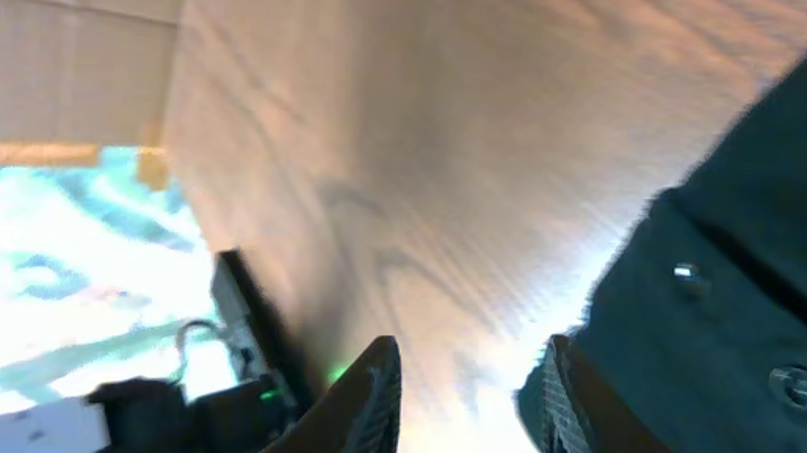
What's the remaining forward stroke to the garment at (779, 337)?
~55 millimeters.
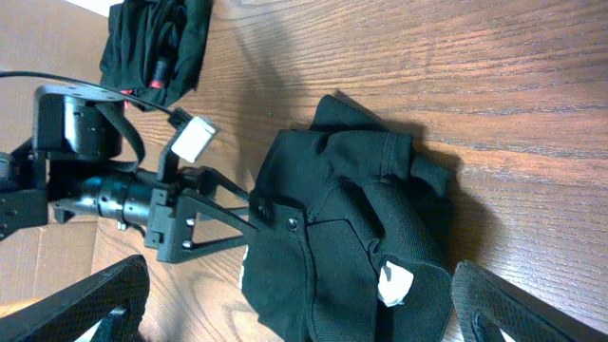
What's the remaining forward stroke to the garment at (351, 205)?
~148 millimeters.
